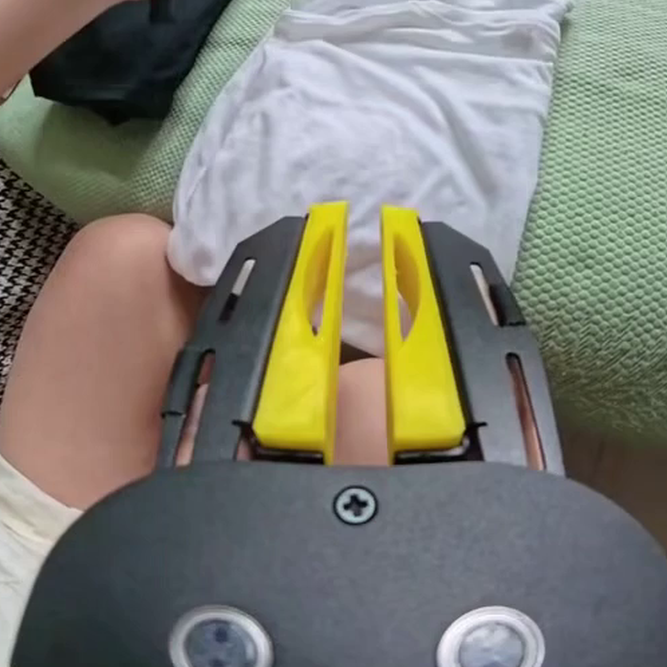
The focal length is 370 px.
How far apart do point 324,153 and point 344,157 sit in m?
0.015

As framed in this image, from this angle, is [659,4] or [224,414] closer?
[224,414]

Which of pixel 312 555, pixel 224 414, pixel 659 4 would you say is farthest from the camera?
pixel 659 4

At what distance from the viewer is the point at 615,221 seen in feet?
0.607

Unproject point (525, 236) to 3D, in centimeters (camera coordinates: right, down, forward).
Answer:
(11.9, -5.5, 20.5)

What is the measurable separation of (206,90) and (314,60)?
130 mm

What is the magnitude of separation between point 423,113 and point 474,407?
22.9 cm

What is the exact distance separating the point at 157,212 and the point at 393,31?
0.887 ft

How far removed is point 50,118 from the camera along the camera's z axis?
15.22 inches

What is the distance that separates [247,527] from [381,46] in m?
0.321

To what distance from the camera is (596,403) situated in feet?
0.694

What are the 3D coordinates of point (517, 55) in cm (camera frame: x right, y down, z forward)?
(14.3, -20.5, 20.8)

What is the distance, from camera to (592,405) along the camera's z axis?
21.3 cm

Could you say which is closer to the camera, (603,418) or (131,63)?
(603,418)

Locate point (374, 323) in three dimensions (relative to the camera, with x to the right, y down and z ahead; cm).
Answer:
(2.5, -0.6, 23.4)

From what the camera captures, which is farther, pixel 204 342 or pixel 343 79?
pixel 343 79

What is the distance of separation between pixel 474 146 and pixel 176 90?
1.038 ft

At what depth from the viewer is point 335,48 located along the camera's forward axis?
245 mm

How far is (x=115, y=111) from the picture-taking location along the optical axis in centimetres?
29.3

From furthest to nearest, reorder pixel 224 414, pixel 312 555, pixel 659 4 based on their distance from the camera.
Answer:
1. pixel 659 4
2. pixel 224 414
3. pixel 312 555

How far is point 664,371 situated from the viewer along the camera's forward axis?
18.3 centimetres

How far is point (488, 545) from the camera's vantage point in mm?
49

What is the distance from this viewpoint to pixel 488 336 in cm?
7.6
